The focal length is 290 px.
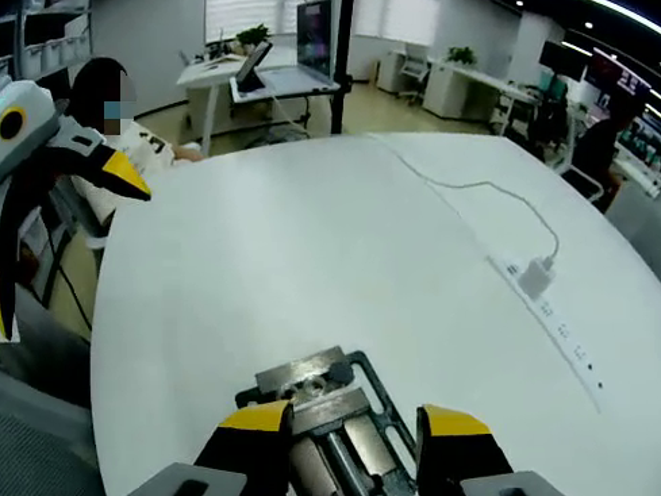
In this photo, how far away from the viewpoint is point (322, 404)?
7.76 inches

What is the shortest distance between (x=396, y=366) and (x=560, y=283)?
0.34 meters

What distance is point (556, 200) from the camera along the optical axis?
0.57 m

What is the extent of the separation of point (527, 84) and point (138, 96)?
17.359 ft

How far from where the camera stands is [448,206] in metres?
0.48

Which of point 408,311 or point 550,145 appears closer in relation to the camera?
point 408,311

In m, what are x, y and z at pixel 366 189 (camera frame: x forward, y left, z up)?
(0.494, -0.063, 0.102)

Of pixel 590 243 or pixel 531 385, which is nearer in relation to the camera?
pixel 531 385

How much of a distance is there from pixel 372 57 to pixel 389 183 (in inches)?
176.39

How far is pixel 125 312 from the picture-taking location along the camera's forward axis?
0.942 feet

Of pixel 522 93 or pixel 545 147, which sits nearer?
pixel 522 93

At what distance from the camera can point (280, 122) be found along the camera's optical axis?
8.749ft

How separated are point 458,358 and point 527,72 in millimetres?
5767

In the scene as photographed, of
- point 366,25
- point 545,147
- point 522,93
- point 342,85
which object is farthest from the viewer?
point 366,25

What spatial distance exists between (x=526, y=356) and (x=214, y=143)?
2645mm

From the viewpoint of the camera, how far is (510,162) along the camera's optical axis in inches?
27.23

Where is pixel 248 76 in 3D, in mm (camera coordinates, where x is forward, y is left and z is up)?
(637, 221, 454)

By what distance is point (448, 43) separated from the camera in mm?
3747

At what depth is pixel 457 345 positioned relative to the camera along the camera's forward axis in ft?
0.94

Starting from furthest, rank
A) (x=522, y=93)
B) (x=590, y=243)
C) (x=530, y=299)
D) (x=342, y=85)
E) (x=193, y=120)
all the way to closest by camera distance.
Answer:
(x=522, y=93) → (x=193, y=120) → (x=342, y=85) → (x=590, y=243) → (x=530, y=299)

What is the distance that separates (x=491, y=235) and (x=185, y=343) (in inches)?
18.82

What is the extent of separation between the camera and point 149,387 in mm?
229

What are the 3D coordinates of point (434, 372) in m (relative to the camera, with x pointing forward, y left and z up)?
(0.264, -0.108, -0.129)
